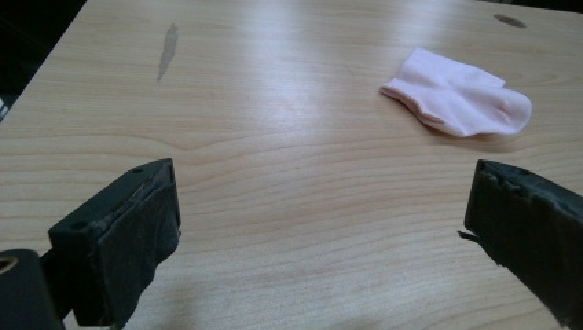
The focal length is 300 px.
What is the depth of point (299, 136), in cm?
17.7
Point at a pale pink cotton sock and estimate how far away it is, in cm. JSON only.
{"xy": [453, 94], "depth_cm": 21.8}
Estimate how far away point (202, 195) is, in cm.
13.5
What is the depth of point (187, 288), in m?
0.108
